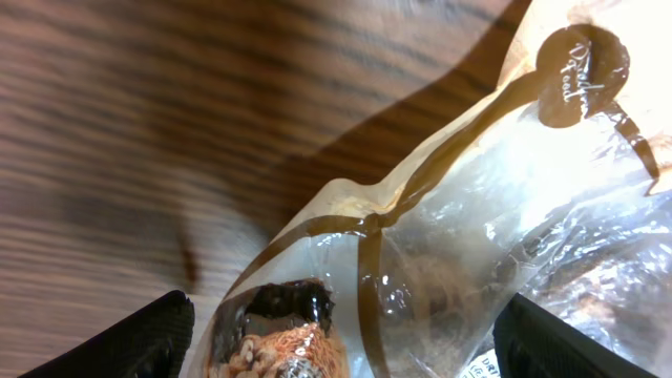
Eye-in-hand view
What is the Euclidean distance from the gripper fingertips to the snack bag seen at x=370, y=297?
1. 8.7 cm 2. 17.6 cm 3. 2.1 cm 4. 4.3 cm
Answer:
3. 2.1 cm
